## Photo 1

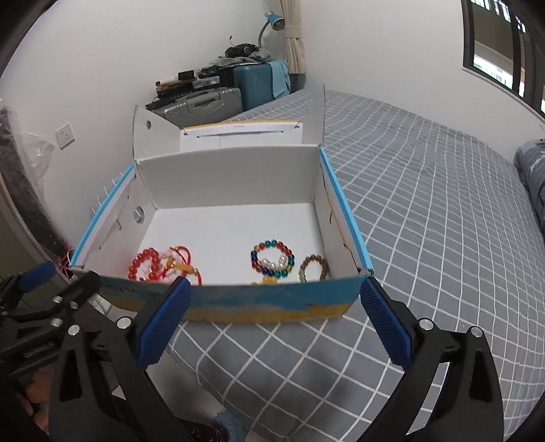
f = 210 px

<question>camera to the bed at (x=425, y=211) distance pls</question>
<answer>about 39.2 centimeters</answer>
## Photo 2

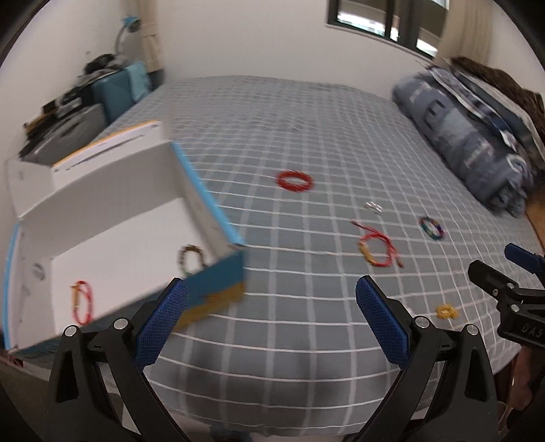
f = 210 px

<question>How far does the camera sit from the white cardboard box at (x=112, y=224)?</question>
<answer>about 30.1 centimeters</answer>
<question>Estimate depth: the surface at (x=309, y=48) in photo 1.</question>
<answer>about 98.5 centimeters</answer>
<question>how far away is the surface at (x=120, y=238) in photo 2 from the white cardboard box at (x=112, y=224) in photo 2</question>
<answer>about 3.8 centimeters</answer>
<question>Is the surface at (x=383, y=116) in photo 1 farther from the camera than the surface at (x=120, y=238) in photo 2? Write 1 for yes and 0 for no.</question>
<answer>1</answer>
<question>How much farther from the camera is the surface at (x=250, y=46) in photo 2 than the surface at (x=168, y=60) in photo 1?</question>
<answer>13.6 centimeters</answer>
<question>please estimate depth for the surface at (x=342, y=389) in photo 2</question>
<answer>about 17.2 centimeters</answer>
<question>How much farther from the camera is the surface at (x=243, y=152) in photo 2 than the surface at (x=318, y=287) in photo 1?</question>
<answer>33.2 centimeters</answer>
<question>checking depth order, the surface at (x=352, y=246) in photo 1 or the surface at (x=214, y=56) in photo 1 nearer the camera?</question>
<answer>the surface at (x=352, y=246) in photo 1</answer>
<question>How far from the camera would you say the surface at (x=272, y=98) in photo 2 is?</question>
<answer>about 83.3 centimeters</answer>
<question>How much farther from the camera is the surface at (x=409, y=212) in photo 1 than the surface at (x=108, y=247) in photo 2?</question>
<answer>11.1 centimeters</answer>
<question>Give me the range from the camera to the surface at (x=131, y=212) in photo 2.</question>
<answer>about 31.4 centimeters</answer>
